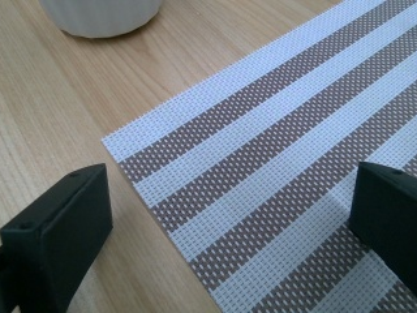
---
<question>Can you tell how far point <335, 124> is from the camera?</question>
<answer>119 millimetres</answer>
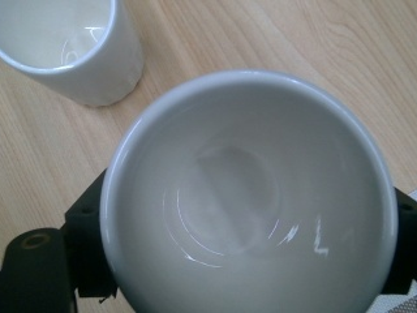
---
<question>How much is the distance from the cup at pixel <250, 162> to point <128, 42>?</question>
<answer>96 millimetres</answer>
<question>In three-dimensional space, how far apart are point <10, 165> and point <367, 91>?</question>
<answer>246 millimetres</answer>
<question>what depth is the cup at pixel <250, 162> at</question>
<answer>94 millimetres</answer>
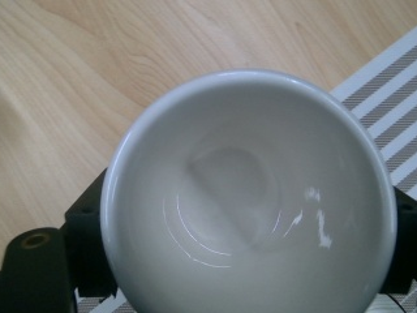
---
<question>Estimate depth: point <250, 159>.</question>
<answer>94 millimetres</answer>
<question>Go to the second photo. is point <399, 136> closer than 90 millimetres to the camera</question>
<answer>nope</answer>
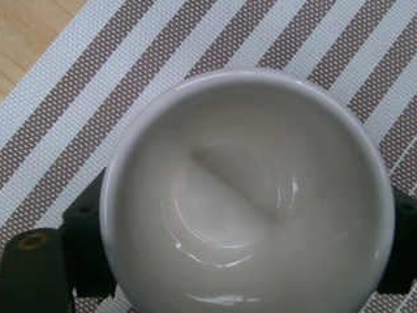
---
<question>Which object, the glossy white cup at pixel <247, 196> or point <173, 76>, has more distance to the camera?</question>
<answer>point <173, 76></answer>
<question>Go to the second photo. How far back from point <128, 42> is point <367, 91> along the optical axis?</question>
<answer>51 millimetres</answer>
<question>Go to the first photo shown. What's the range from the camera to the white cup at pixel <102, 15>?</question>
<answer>127 millimetres</answer>
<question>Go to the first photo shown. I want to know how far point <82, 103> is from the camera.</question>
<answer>123 millimetres</answer>
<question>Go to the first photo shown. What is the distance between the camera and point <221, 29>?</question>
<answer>147 millimetres</answer>
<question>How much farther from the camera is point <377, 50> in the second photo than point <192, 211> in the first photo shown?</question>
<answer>97 millimetres</answer>
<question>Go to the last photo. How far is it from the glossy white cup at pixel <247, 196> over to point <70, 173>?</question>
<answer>84 millimetres</answer>
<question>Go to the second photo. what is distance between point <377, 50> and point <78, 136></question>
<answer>214 millimetres</answer>
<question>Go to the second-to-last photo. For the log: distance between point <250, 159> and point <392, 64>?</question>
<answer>253 millimetres</answer>
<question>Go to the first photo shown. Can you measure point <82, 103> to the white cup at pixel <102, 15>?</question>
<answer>42 millimetres</answer>
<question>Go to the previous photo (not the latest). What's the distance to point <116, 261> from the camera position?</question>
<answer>67 millimetres</answer>
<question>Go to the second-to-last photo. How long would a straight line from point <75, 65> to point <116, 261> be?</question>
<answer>223 millimetres</answer>
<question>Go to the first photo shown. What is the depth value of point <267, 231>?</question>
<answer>97 millimetres</answer>
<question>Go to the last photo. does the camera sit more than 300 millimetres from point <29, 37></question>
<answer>nope</answer>
